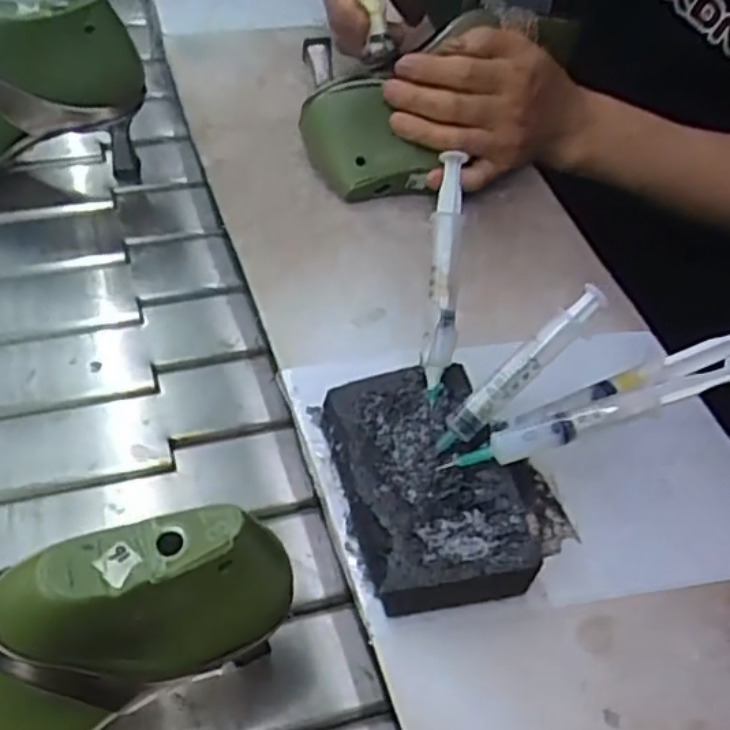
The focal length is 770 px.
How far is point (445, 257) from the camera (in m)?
0.41
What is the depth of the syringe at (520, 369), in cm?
38.9
